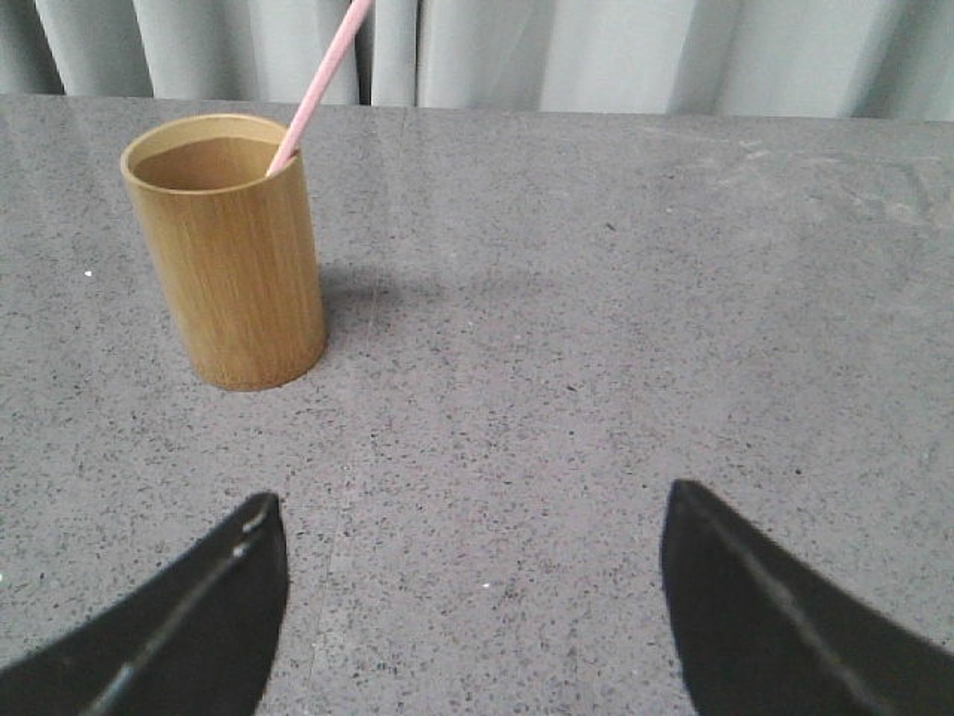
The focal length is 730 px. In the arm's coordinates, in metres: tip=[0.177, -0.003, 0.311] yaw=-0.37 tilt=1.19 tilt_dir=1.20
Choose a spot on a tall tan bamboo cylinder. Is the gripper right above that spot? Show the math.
Tall tan bamboo cylinder: at (227, 227)
Spot straight below the gripper: below the image
Error right in the image ~ -0.118 m
Error up in the image ~ 0.220 m
Image right, in the arm's axes = (cos(yaw), sin(yaw)) = (cos(-0.37), sin(-0.37)) = (0.932, -0.362)
Image up, in the arm's axes = (-sin(yaw), cos(yaw)) = (0.362, 0.932)
Move = error right * image right + error up * image up = -0.118 * (0.932, -0.362) + 0.220 * (0.362, 0.932) = (-0.030, 0.248) m
Target = tip + move = (0.177, -0.003) + (-0.030, 0.248) = (0.147, 0.245) m
Length of the move = sqrt((-0.030)**2 + 0.248**2) = 0.250 m
Lined up (within 0.02 m)? 0.250 >= 0.02, so no
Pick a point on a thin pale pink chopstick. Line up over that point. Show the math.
Thin pale pink chopstick: at (325, 75)
Spot straight below the gripper: below the image
Error right in the image ~ -0.069 m
Error up in the image ~ 0.260 m
Image right, in the arm's axes = (cos(yaw), sin(yaw)) = (cos(-0.37), sin(-0.37)) = (0.932, -0.362)
Image up, in the arm's axes = (-sin(yaw), cos(yaw)) = (0.362, 0.932)
Move = error right * image right + error up * image up = -0.069 * (0.932, -0.362) + 0.260 * (0.362, 0.932) = (0.030, 0.267) m
Target = tip + move = (0.177, -0.003) + (0.030, 0.267) = (0.207, 0.264) m
Length of the move = sqrt(0.030**2 + 0.267**2) = 0.269 m
Lined up already (within 0.02 m)? 0.269 >= 0.02, so no
